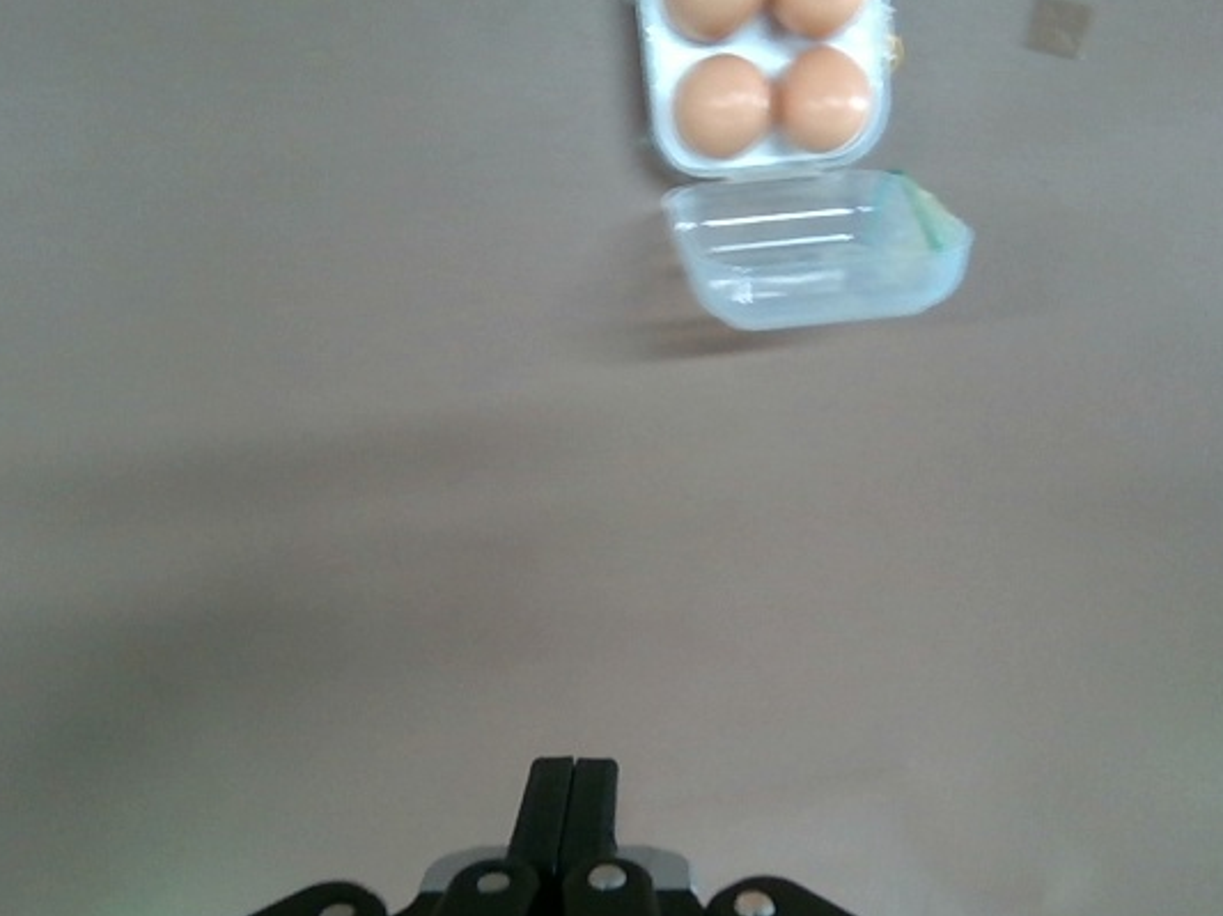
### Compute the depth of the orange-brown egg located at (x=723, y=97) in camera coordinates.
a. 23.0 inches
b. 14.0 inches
b.

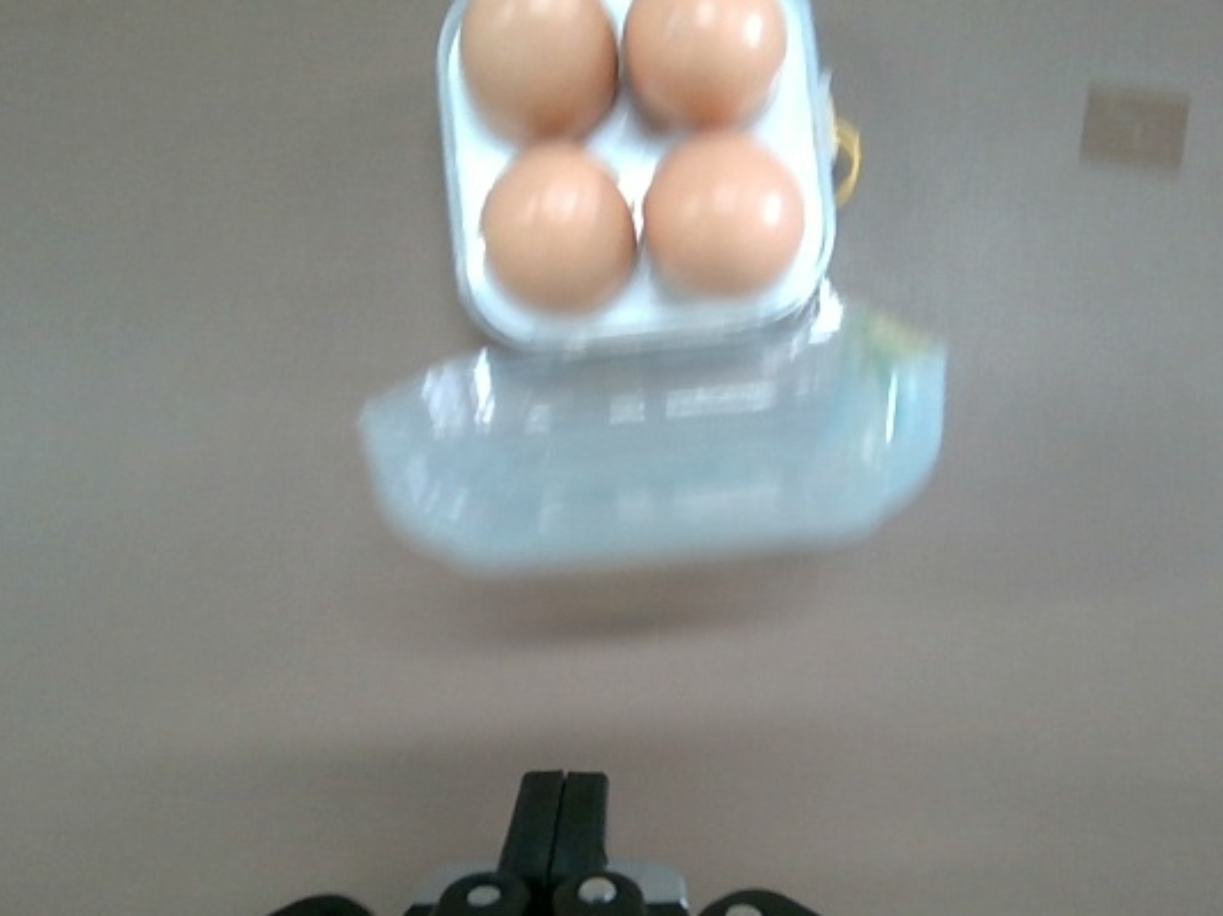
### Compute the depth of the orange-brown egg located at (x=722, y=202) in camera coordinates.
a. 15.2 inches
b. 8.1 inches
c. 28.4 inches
b.

